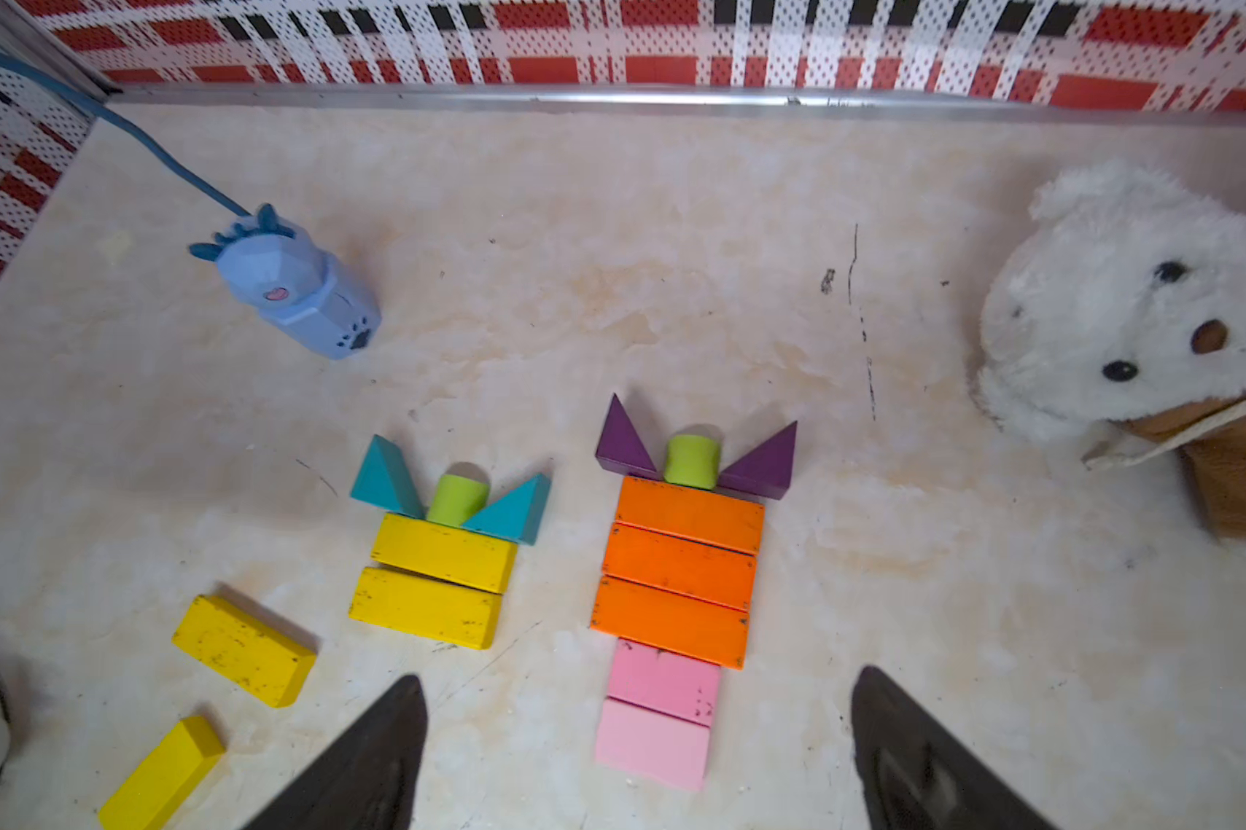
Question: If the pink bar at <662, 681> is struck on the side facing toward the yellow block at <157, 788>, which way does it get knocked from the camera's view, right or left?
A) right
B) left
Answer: A

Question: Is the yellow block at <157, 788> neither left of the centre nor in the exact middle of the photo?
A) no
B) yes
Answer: A

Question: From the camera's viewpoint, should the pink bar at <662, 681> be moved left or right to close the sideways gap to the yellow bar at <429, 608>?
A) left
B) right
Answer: A

